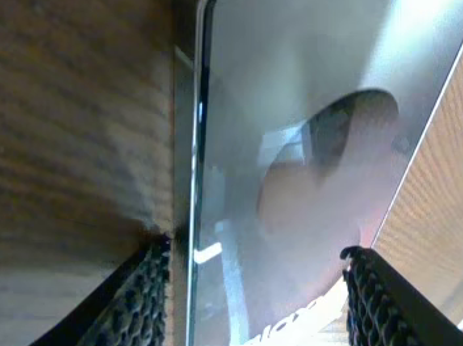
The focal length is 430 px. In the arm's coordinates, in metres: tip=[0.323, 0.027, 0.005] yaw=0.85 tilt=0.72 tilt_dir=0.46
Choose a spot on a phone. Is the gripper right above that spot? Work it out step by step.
Phone: at (324, 32)
Spot straight below the gripper: (239, 242)
Error right in the image: about 0.018 m
Error up in the image: about 0.051 m
Image right, in the arm's axes = (cos(yaw), sin(yaw)) = (cos(0.85), sin(0.85)) = (0.660, 0.751)
Image up, in the arm's axes = (-sin(yaw), cos(yaw)) = (-0.751, 0.660)
Move = error right * image right + error up * image up = 0.018 * (0.660, 0.751) + 0.051 * (-0.751, 0.660) = (-0.026, 0.047) m
Goal = tip + move = (0.323, 0.027) + (-0.026, 0.047) = (0.297, 0.074) m
Length of the move = sqrt((-0.026)^2 + 0.047^2) = 0.054 m
Lined up (within 0.02 m)? 0.054 >= 0.02, so no
